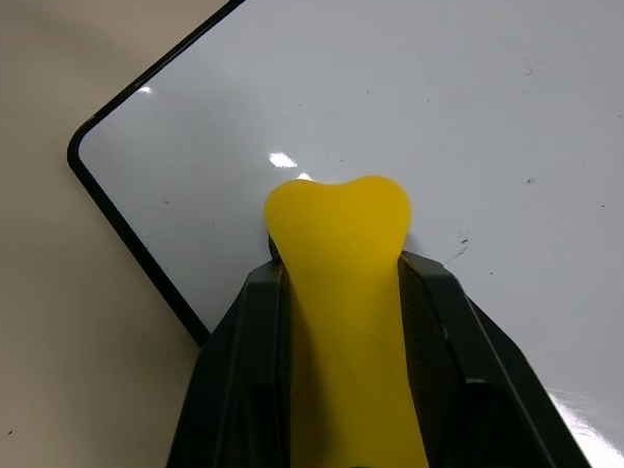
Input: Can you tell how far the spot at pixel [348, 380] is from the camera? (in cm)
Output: Around 8.8 centimeters.
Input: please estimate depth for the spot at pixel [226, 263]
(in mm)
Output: Around 108 millimeters.
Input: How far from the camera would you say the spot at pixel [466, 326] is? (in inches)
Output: Around 2.7 inches.
